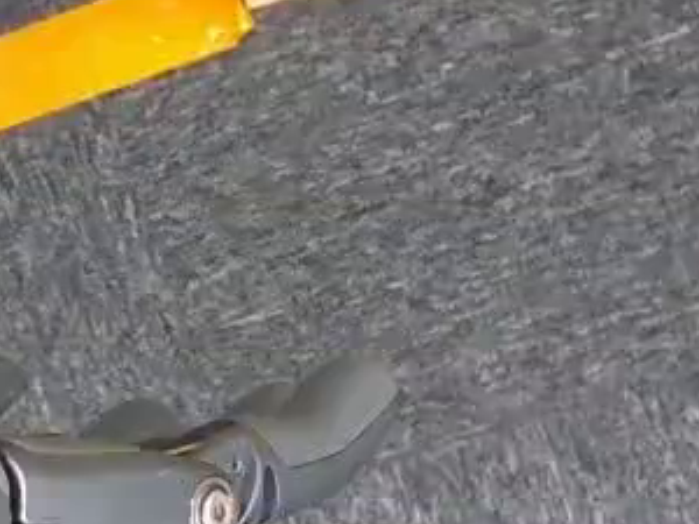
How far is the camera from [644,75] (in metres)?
0.62

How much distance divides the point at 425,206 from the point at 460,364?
0.10 m

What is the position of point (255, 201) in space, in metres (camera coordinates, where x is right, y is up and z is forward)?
(-0.057, 0.036, 0.598)

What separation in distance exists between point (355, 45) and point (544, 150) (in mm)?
123

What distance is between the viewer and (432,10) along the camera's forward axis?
60.0 centimetres

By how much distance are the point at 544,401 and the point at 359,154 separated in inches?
7.12

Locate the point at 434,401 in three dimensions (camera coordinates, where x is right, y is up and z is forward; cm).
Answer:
(4.6, -8.3, 62.1)

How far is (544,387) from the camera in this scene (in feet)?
2.06

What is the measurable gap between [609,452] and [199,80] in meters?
0.33

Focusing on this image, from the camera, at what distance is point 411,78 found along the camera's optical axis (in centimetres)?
60.2

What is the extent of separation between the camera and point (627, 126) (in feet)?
2.03

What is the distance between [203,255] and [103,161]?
0.08 meters

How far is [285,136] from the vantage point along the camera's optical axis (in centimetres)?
59.7

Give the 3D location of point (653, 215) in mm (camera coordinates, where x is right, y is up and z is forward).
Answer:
(166, 26, 624)

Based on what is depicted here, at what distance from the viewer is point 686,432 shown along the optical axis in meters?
0.64

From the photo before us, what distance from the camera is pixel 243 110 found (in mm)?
592

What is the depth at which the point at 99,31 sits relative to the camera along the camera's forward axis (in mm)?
580

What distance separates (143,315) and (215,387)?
0.06m
